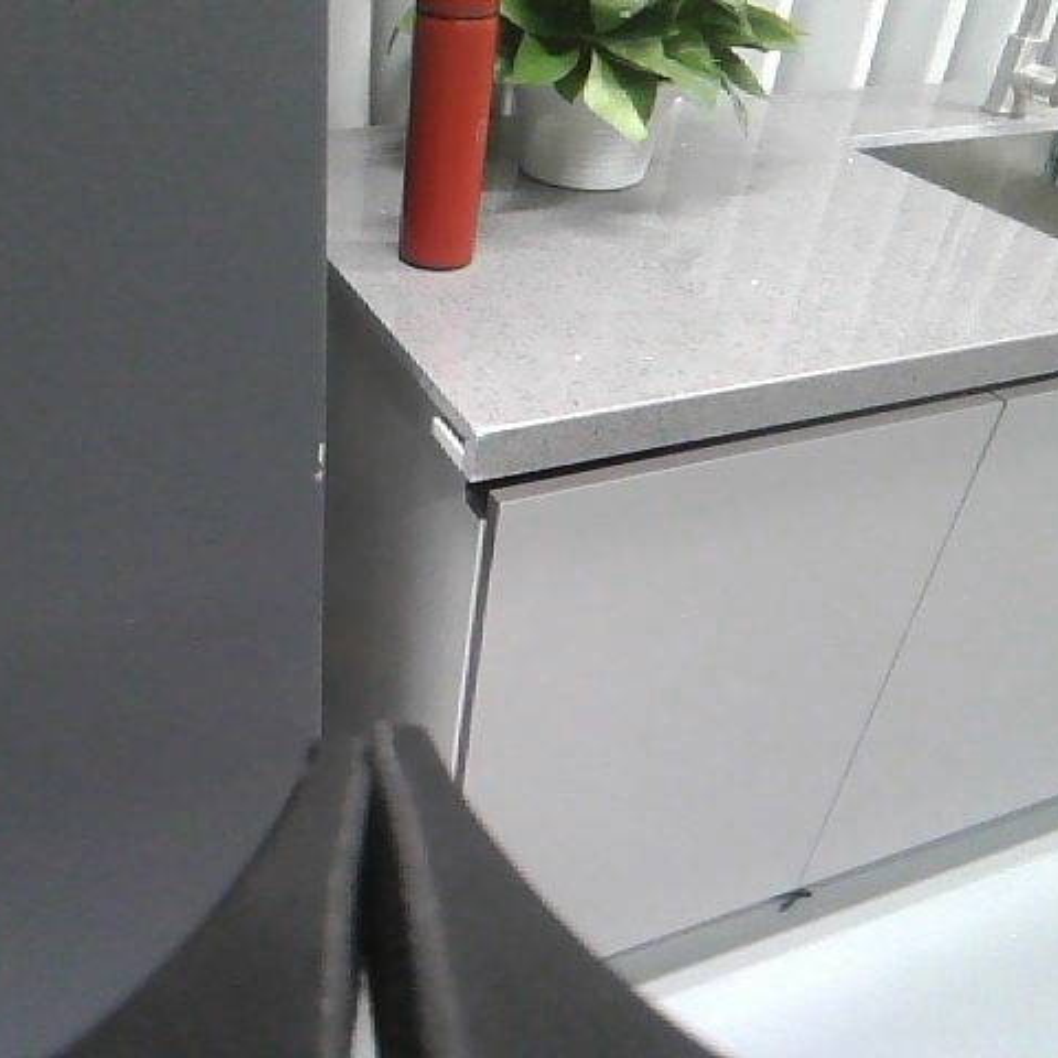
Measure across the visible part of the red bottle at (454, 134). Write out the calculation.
True span ≈ 6.3 cm
Endpoints: (408, 131), (487, 137)
Apparent span = √((487 - 408)² + (137 - 131)²) = 79 px
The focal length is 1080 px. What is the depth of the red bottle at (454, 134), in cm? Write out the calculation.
Distance = focal length · true span / apparent span = 1080 · 6.3 / 79 = 86.1 cm
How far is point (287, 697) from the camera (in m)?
0.772
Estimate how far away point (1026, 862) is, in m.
1.455
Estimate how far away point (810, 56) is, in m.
1.411
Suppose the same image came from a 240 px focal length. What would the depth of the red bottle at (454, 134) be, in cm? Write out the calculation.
Distance = focal length · true span / apparent span = 240 · 6.3 / 79 = 19.1 cm
